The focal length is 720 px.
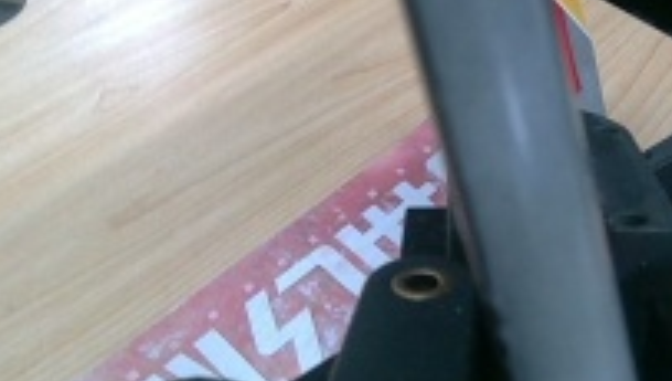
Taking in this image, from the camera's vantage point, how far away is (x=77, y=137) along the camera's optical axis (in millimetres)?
315

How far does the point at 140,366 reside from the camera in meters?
0.217

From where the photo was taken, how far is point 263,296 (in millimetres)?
230

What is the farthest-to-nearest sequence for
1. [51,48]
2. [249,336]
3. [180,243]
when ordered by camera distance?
[51,48] → [180,243] → [249,336]

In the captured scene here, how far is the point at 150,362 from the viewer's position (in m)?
0.217

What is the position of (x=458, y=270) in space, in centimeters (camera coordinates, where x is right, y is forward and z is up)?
(1.4, 7.8, -0.9)

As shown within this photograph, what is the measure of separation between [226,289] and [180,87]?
0.436 feet

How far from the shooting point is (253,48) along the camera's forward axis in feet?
1.161

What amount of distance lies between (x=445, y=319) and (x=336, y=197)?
0.186 metres

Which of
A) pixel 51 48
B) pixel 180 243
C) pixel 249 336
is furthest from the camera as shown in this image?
pixel 51 48

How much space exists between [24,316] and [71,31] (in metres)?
0.150

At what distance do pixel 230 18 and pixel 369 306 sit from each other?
1.031 ft

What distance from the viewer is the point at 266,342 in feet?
0.726

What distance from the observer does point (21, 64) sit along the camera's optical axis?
341 millimetres

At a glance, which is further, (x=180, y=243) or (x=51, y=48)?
(x=51, y=48)

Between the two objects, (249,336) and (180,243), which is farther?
(180,243)

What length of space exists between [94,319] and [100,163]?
0.070 meters

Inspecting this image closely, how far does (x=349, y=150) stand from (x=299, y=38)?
0.256ft

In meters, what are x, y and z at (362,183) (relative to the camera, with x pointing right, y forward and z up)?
(0.010, 0.259, 0.003)

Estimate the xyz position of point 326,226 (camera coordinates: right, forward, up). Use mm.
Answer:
(-2, 247, -12)

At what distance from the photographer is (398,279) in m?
0.078

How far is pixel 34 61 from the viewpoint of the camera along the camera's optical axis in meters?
0.344
